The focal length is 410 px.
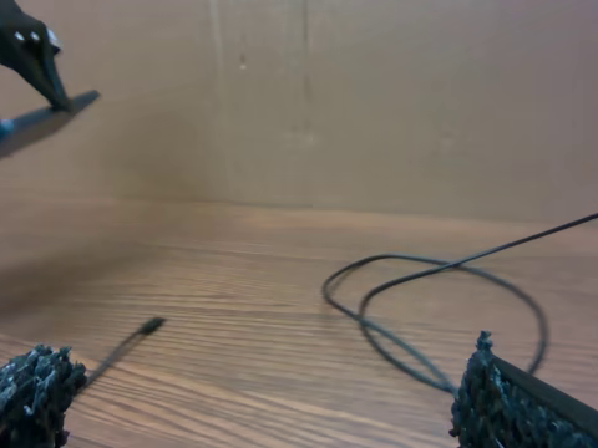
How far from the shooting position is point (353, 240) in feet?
1.83

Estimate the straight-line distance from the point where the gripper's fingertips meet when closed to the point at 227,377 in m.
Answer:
0.27

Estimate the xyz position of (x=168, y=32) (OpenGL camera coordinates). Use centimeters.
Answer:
(-20.3, 29.7, -61.0)

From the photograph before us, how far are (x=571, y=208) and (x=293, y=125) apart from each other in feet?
1.31

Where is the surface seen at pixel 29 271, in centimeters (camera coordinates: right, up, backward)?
(-36.0, -6.4, -51.1)

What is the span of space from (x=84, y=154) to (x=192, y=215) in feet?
0.92

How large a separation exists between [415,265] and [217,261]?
0.803 feet

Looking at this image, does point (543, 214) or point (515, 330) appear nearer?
point (515, 330)

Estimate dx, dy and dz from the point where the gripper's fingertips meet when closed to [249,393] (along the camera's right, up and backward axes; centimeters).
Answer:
(-3.3, -10.3, -23.0)

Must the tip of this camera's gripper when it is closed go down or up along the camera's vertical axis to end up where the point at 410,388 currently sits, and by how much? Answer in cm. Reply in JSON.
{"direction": "down", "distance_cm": 9.7}

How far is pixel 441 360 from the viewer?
353 mm

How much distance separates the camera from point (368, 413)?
1.005 ft

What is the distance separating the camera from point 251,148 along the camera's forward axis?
2.143 ft

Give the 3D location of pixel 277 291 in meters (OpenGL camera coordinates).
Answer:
(-0.025, -0.076, -0.452)

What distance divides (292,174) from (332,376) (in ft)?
1.24

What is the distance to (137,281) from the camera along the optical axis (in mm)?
480

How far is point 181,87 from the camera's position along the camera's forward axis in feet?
2.10

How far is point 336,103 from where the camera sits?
0.59 meters

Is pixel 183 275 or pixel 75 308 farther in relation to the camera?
pixel 183 275

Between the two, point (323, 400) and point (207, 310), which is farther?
point (207, 310)

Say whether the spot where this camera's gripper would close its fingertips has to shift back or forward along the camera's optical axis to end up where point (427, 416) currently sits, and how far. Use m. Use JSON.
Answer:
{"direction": "forward", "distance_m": 0.209}

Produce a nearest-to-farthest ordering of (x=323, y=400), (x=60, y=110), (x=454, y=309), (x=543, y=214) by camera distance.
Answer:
(x=323, y=400), (x=60, y=110), (x=454, y=309), (x=543, y=214)

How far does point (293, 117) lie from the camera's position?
2.018ft

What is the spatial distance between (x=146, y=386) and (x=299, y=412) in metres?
0.13

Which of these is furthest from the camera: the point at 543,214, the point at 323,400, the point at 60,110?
the point at 543,214

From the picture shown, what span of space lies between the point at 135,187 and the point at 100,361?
0.45m

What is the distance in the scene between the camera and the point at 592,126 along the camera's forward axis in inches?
20.63
